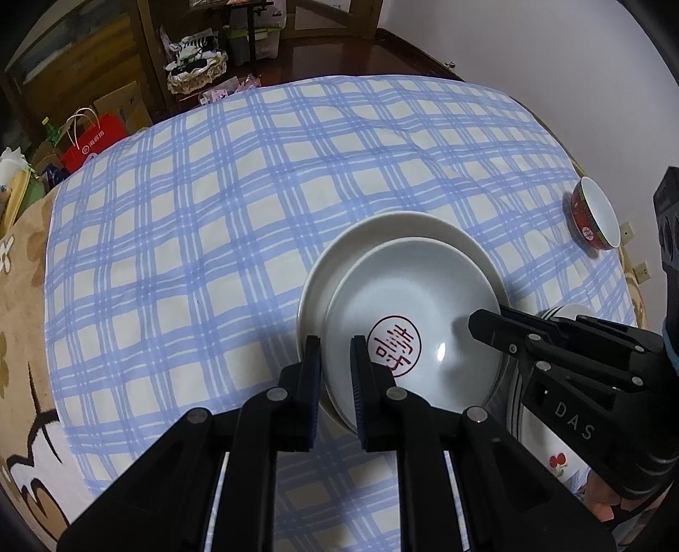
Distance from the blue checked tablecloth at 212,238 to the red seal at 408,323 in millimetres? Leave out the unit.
168

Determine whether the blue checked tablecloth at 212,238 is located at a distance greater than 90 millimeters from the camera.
yes

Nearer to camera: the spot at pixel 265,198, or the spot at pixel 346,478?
spot at pixel 346,478

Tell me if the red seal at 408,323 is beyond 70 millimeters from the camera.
yes

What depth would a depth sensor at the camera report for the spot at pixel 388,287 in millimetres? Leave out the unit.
150

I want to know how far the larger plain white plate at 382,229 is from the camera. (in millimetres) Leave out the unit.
142

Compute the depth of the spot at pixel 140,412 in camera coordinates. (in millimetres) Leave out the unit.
143

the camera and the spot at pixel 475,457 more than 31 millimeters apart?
yes

